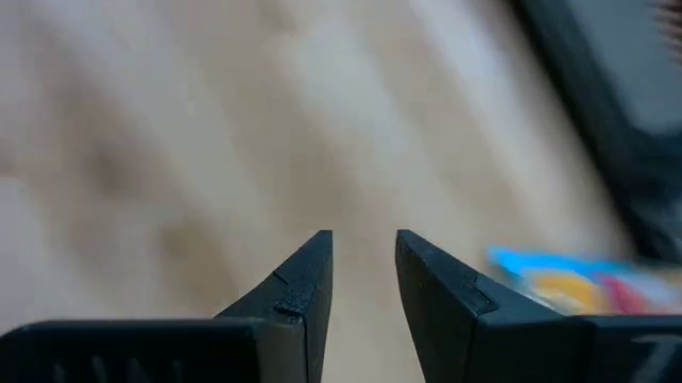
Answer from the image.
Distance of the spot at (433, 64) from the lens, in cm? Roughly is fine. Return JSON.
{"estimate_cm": 20}

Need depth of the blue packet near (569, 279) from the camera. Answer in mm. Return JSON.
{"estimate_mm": 195}

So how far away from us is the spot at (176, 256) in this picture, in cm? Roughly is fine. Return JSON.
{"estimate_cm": 16}

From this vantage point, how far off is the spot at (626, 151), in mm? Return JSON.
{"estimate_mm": 208}

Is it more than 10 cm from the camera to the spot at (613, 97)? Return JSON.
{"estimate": true}

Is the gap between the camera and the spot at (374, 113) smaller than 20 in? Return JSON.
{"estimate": true}

